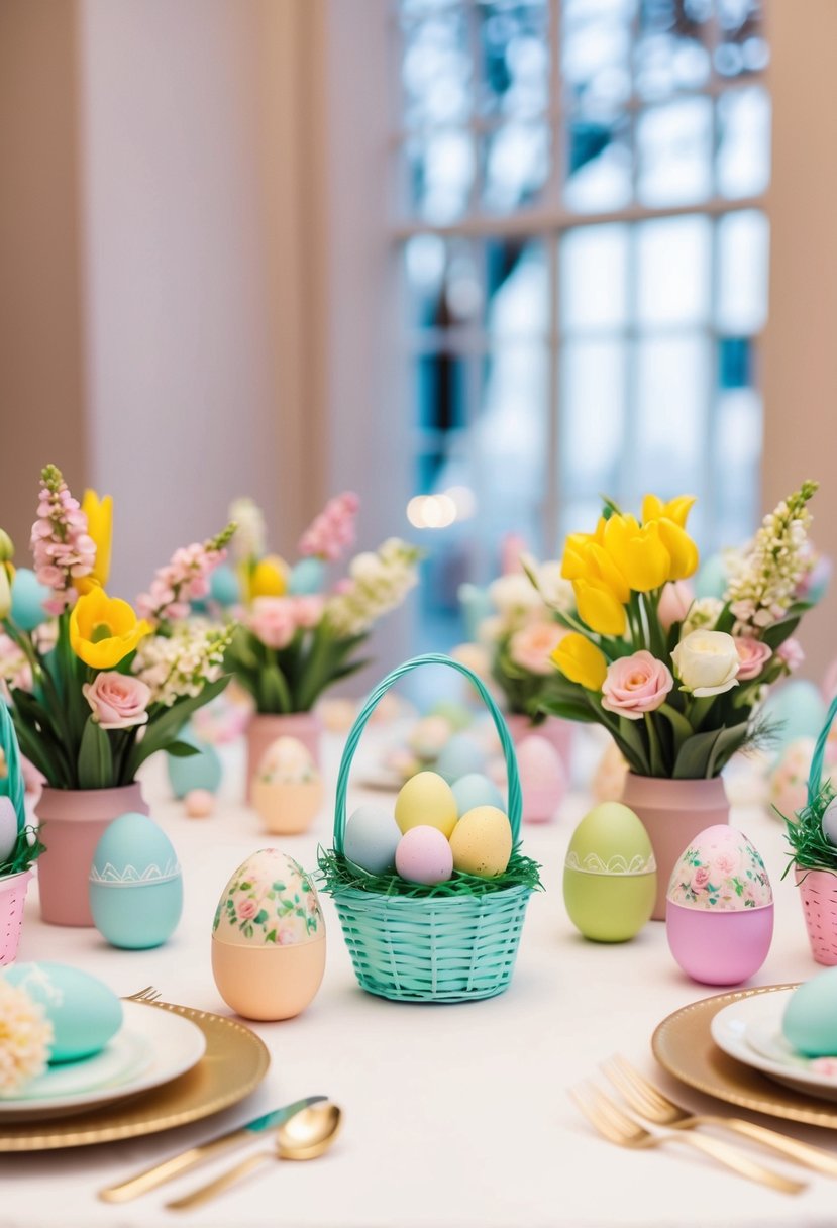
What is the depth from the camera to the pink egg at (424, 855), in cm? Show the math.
Edge pixels: (424, 825), (424, 885)
Physical size parallel to the image plane: about 4.6 cm
Apparent size = 885 - 825 = 60 px
Focal length: about 1390 px
Distance from the camera = focal length * physical size / apparent size = 1390 * 4.6 / 60 = 106.6 cm
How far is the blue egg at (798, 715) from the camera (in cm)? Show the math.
Edge pixels: (793, 679), (814, 739)
Physical size parallel to the image plane: about 8.9 cm
Apparent size = sqrt((814 - 793)^2 + (739 - 679)^2) = 64 px
Distance from the camera = focal length * physical size / apparent size = 1390 * 8.9 / 64 = 193.3 cm
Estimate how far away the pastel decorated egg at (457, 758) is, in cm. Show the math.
Edge pixels: (435, 769), (483, 749)
Physical size parallel to the image plane: about 6.6 cm
Apparent size = sqrt((483 - 435)^2 + (769 - 749)^2) = 52 px
Distance from the camera = focal length * physical size / apparent size = 1390 * 6.6 / 52 = 176.4 cm
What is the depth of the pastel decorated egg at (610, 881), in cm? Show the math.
Edge pixels: (610, 801), (610, 943)
Physical size parallel to the image plane: about 12.6 cm
Apparent size = 943 - 801 = 142 px
Distance from the camera = focal length * physical size / apparent size = 1390 * 12.6 / 142 = 123.3 cm
